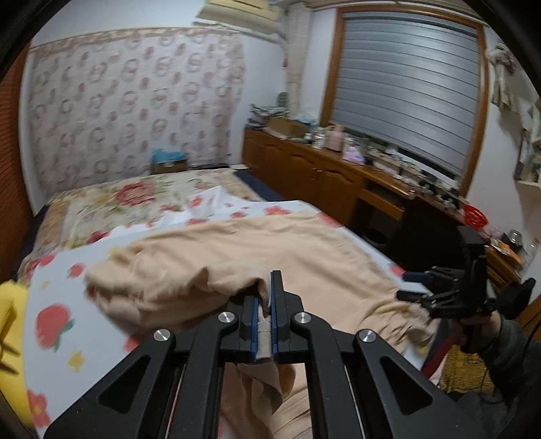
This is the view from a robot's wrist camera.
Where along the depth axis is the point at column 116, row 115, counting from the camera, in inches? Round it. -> 50 in
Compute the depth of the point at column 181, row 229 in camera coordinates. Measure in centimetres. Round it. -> 35 cm
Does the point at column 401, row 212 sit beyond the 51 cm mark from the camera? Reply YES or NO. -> YES
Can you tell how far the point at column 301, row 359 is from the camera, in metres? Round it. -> 0.06 m
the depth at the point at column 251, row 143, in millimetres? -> 2055 mm
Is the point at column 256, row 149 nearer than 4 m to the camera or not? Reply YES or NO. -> YES
